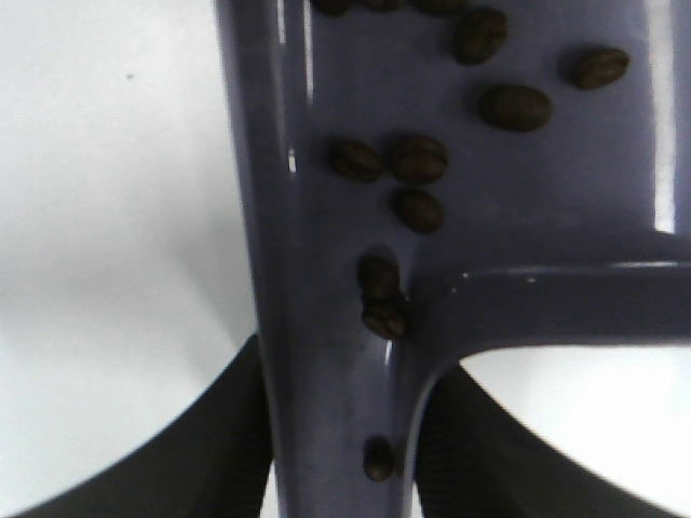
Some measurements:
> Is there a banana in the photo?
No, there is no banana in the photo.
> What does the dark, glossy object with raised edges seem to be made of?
Plastic
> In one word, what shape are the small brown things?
Oval
> Give me the depth of the point at (664, 101). Answer in centimeters.
9.5
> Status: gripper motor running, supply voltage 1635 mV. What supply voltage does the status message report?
1635 mV
